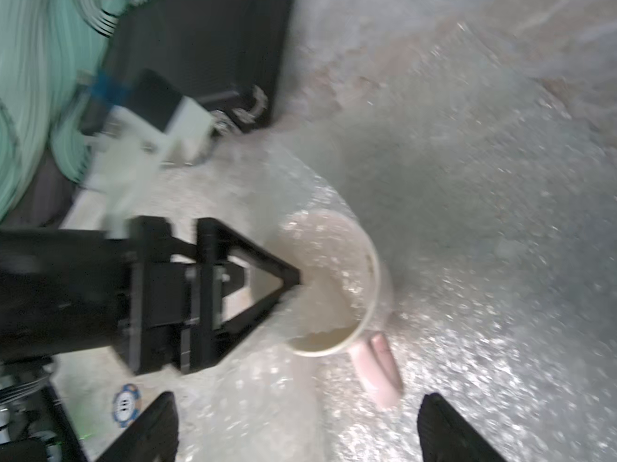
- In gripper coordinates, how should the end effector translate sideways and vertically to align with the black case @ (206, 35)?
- Shift 10.9 centimeters left and 11.8 centimeters up.
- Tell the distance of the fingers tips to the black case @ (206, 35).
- About 40.8 centimeters from the black case @ (206, 35).
